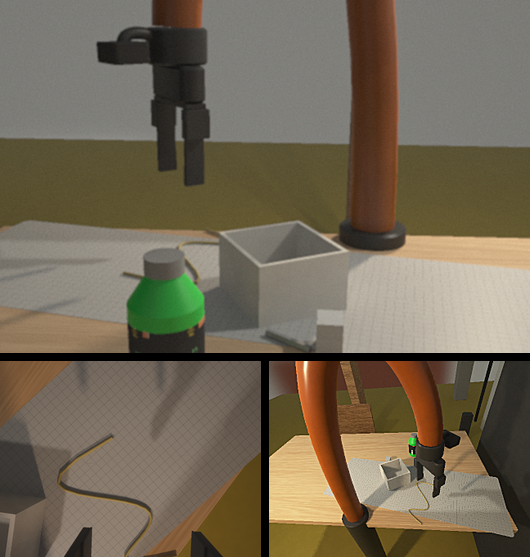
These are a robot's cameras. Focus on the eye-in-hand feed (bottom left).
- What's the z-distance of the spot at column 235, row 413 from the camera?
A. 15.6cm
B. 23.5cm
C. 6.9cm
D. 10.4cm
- B
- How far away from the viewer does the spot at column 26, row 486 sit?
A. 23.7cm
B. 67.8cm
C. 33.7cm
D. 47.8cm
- A
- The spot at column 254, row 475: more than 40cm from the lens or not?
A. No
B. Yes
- B
